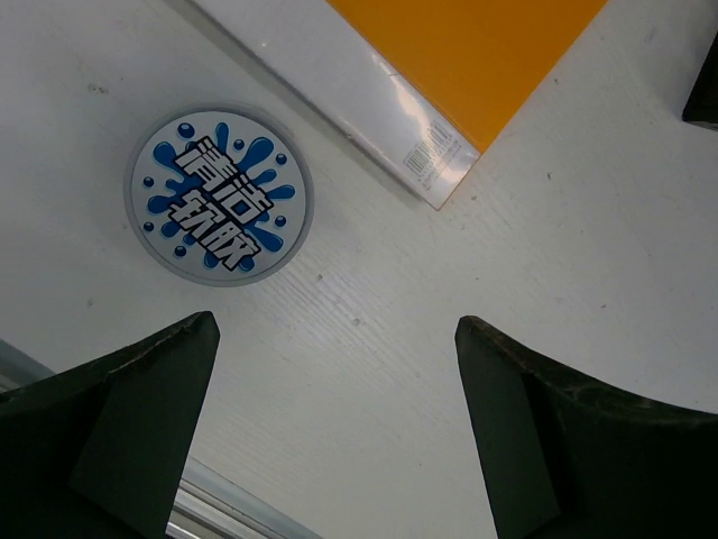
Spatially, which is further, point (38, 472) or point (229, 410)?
point (229, 410)

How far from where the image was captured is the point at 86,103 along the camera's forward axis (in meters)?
0.20

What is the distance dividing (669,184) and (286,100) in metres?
0.22

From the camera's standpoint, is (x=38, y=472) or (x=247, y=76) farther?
(x=247, y=76)

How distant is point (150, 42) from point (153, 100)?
0.95 inches

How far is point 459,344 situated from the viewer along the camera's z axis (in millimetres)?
148

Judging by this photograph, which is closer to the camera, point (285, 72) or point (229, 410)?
point (285, 72)

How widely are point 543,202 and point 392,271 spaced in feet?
0.30

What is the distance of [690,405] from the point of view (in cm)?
31.1

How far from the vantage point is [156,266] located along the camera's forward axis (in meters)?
0.23

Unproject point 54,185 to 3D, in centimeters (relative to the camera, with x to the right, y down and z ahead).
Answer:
(-14.0, -4.2, 20.6)

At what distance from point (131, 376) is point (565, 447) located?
3.40 inches

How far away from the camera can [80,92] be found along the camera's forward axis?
0.19m

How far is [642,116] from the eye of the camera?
233 millimetres

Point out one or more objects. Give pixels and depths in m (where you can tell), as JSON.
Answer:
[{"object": "orange folder", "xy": [471, 56], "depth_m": 0.205}, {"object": "round blue-and-white disc", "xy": [220, 194]}]

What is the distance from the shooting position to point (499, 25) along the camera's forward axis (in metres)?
0.20

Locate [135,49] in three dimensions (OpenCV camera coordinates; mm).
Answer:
(-94, -98, 191)

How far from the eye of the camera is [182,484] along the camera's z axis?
0.28 meters
